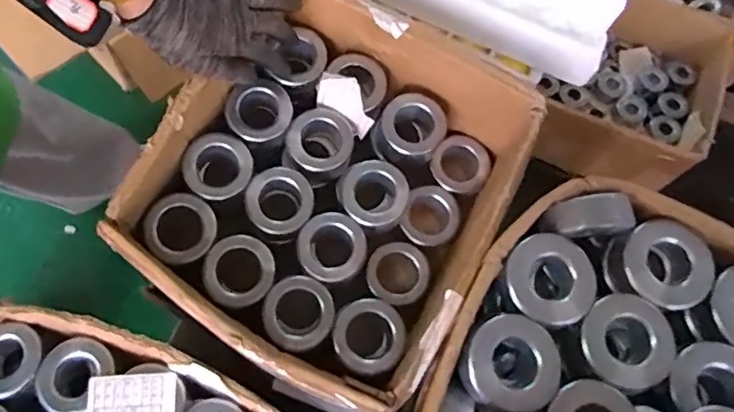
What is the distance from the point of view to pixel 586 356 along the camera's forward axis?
489 mm

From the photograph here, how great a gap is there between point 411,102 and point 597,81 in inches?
26.22

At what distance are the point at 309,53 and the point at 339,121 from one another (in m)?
0.101

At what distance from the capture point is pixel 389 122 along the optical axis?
0.591 m

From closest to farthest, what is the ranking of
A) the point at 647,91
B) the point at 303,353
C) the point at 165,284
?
1. the point at 165,284
2. the point at 303,353
3. the point at 647,91

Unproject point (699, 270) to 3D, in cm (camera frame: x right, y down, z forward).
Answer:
(29.2, 5.6, 50.8)

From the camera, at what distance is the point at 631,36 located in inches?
46.62

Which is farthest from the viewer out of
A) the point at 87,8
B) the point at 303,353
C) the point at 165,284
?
the point at 303,353

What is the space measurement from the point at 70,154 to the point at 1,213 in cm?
41.0

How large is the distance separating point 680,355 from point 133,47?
1.051 m

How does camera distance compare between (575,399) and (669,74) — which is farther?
(669,74)

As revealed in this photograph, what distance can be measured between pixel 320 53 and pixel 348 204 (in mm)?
174

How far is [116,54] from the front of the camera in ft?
3.556

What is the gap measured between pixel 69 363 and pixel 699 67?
1160 millimetres

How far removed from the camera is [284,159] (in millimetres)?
608

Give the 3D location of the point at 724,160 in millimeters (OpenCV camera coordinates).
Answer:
(786, -102, 1265)

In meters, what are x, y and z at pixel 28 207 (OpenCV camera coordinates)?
(-0.691, 0.002, 1.082)

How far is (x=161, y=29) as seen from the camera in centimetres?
46.0

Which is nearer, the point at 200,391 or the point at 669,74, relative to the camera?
the point at 200,391

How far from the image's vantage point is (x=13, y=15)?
3.597ft

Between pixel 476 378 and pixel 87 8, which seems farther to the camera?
pixel 476 378

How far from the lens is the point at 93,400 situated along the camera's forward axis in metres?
0.440

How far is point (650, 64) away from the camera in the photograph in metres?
1.137
